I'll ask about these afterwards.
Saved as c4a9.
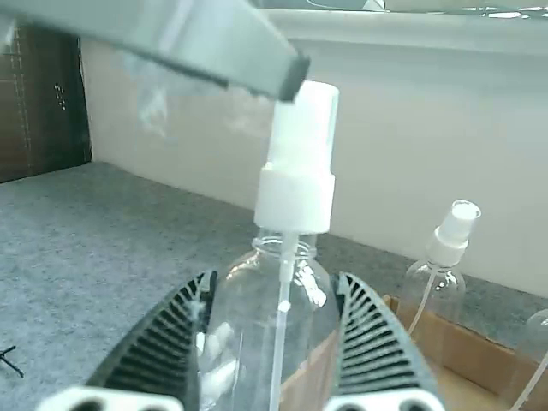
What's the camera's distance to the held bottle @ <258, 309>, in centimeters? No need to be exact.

11

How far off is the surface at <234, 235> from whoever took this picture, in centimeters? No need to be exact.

50

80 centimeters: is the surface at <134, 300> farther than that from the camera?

No

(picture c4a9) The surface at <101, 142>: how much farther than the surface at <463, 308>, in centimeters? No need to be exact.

33

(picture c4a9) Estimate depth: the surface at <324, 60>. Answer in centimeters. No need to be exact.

46

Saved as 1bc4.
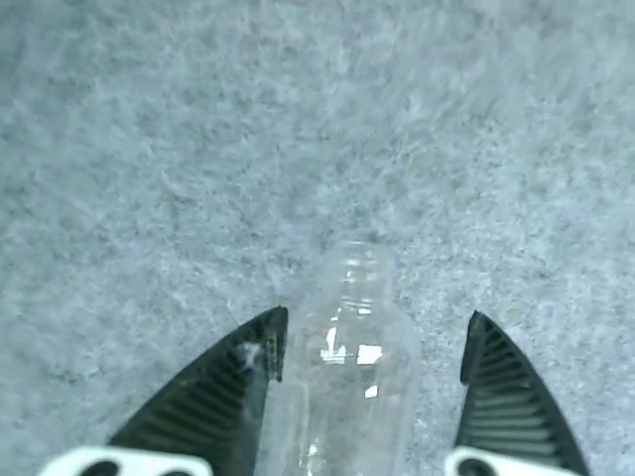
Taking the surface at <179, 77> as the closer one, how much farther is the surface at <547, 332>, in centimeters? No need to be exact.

3

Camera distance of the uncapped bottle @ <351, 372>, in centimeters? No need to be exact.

15

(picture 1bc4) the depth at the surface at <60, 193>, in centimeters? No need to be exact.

13

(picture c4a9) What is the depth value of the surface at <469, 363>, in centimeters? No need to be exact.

29

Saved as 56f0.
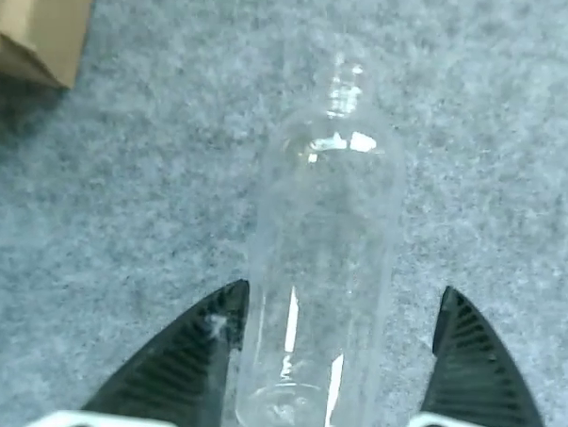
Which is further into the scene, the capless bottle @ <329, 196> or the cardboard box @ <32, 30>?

capless bottle

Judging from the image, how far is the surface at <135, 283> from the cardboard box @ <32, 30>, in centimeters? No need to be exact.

8

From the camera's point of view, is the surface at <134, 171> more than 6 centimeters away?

Yes

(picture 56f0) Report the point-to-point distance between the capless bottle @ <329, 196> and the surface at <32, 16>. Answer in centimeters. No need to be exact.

10

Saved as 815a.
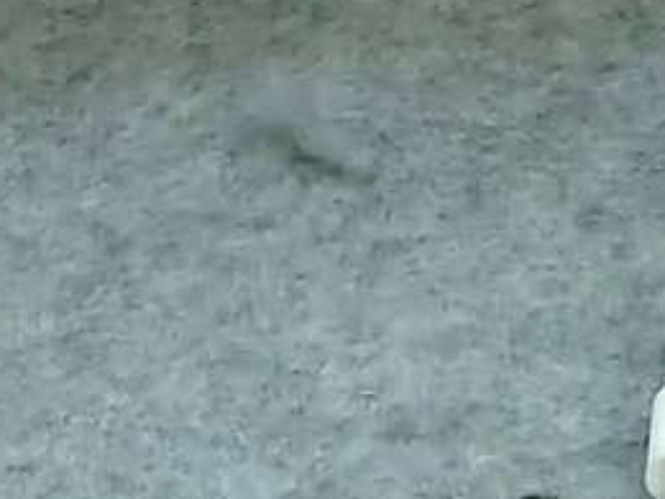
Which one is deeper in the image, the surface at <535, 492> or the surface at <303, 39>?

surface at <303, 39>

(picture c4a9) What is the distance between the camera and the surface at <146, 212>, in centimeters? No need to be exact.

55

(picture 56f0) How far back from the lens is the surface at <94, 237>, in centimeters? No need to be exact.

13

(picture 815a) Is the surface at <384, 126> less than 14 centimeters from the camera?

No

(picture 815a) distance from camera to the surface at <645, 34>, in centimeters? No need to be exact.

28

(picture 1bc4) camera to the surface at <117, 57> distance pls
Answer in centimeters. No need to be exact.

12

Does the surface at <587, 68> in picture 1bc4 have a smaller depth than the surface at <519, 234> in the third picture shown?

Yes

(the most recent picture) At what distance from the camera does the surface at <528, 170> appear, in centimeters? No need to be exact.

26

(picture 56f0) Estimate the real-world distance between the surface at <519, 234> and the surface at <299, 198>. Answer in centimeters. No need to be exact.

9

